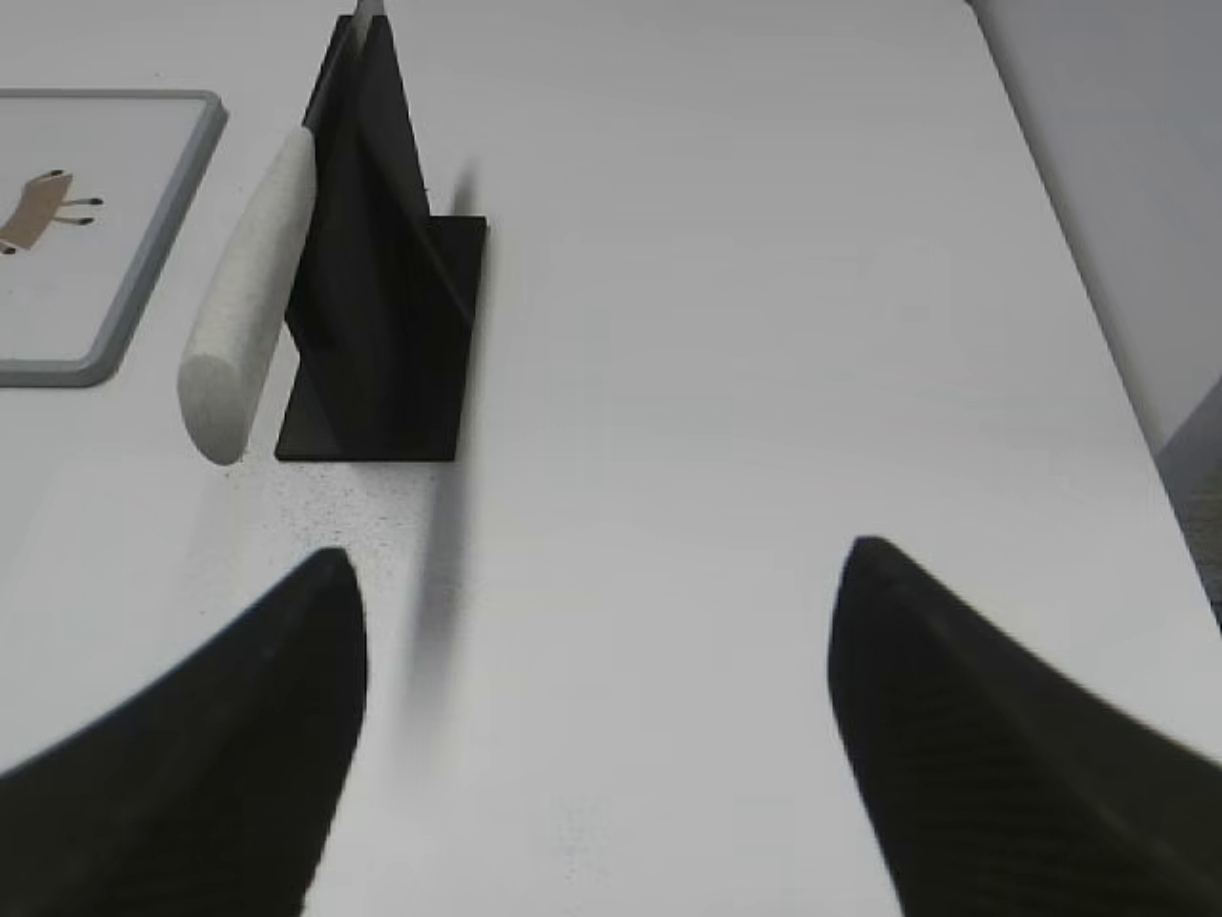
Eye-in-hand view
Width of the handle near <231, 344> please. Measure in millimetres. 23 mm.
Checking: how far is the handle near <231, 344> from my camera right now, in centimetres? 26.0 cm.
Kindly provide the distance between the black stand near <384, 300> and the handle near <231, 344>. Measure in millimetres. 147 mm.
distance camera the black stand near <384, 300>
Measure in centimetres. 40.3 cm.
